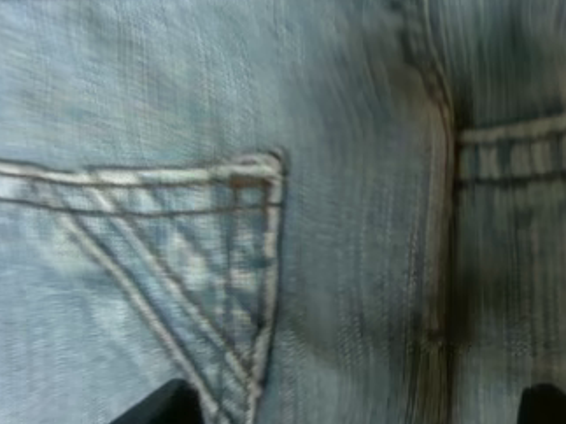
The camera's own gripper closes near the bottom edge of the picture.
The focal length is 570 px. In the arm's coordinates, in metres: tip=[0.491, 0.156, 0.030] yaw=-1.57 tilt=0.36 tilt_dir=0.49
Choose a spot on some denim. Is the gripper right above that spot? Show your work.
Denim: at (216, 155)
Going straight down, the gripper lands at: (379, 356)
Error right in the picture ≈ -0.036 m
Error up in the picture ≈ 0.043 m
Picture right, in the arm's axes = (cos(yaw), sin(yaw)) = (cos(-1.57), sin(-1.57)) = (0.001, -1.000)
Picture up, in the arm's axes = (-sin(yaw), cos(yaw)) = (1.000, 0.001)
Move = error right × picture right + error up × picture up = -0.036 × (0.001, -1.000) + 0.043 × (1.000, 0.001) = (0.043, 0.036) m
New position = tip + move = (0.491, 0.156) + (0.043, 0.036) = (0.534, 0.192) m
Distance to move = √(0.043² + 0.036²) = 0.056 m
Lined up (within 0.02 m)? 0.056 ≥ 0.02, so no
